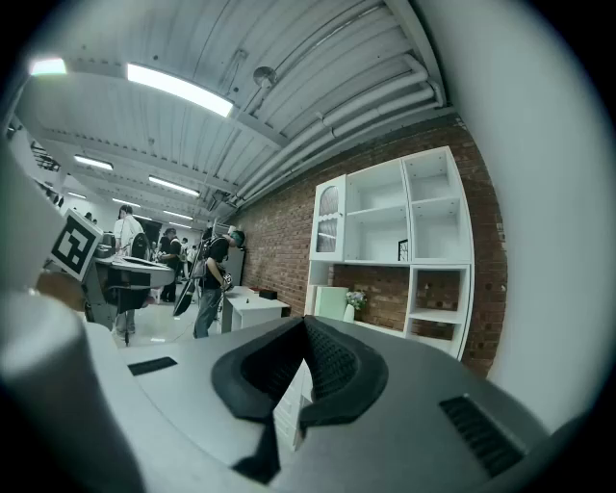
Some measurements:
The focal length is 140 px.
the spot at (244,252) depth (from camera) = 9.3 feet
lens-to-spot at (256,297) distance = 5.8 feet
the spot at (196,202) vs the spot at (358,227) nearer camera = the spot at (358,227)
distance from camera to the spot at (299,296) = 5.1 feet
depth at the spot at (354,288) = 3.7 feet
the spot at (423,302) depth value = 2.5 feet
